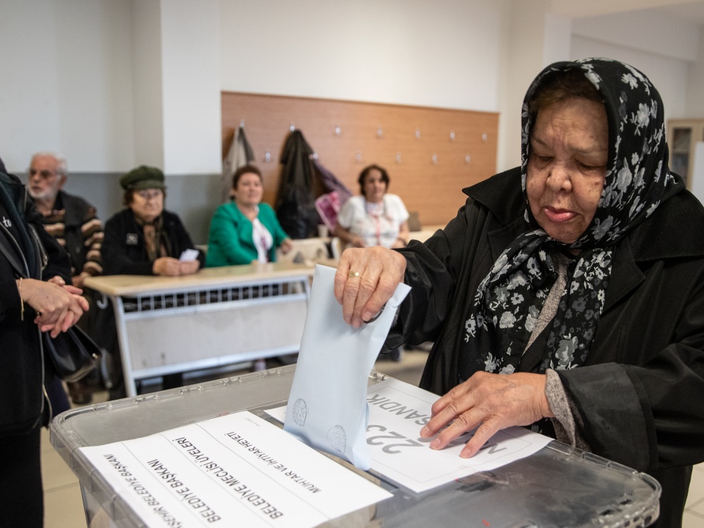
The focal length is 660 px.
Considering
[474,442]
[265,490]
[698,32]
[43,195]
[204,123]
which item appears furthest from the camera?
[698,32]

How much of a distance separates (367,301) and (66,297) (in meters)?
1.06

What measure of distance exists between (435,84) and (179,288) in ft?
14.7

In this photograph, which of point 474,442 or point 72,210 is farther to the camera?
point 72,210

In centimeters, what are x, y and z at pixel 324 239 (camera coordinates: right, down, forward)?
(-23, -21, 561)

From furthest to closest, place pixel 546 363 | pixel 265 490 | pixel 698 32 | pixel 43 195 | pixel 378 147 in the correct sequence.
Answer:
pixel 698 32, pixel 378 147, pixel 43 195, pixel 546 363, pixel 265 490

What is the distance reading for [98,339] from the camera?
3475 mm

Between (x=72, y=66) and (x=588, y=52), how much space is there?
623 cm

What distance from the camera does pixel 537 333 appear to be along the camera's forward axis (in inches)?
42.0

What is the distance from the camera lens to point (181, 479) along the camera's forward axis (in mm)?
724

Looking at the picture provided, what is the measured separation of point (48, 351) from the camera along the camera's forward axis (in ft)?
5.78

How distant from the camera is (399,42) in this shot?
6.63 metres

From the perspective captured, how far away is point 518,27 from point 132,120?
448 centimetres

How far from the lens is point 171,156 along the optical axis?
4.98m

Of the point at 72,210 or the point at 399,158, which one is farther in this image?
the point at 399,158

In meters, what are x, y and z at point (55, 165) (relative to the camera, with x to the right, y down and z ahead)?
(-1.88, -0.62, 4.16)

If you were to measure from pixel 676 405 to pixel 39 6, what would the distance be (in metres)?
5.09

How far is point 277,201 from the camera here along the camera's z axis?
580cm

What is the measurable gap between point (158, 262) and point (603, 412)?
316cm

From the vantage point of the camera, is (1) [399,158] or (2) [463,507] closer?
(2) [463,507]

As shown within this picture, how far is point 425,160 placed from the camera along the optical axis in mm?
7039

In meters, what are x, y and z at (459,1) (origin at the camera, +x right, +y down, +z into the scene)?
(1.14, -2.79, 7.08)

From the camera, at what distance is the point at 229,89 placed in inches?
214
